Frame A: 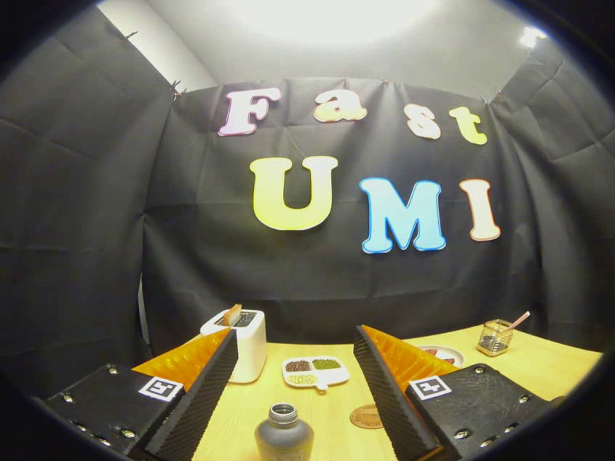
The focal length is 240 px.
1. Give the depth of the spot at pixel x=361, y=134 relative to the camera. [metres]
0.898
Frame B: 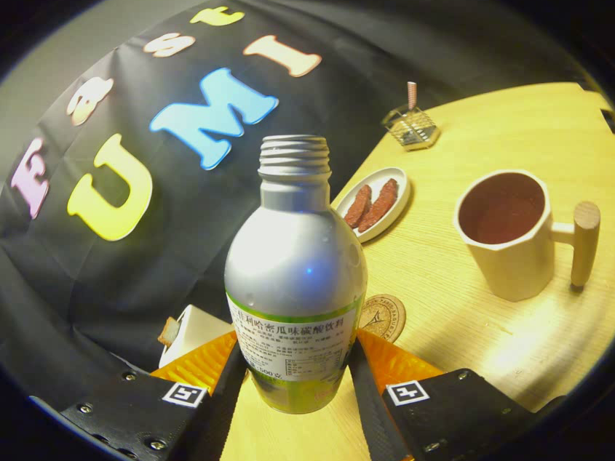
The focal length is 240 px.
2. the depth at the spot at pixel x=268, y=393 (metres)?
0.113
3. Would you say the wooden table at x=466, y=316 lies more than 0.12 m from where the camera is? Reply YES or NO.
YES.
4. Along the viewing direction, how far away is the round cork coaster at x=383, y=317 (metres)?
0.277
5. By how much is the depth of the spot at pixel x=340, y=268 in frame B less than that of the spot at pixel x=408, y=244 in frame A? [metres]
0.723
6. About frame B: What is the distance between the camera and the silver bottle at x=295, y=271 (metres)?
0.082
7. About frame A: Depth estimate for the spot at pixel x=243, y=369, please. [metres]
0.399
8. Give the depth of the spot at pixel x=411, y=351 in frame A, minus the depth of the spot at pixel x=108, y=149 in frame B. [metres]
-0.417
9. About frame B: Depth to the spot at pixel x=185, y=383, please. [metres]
0.071
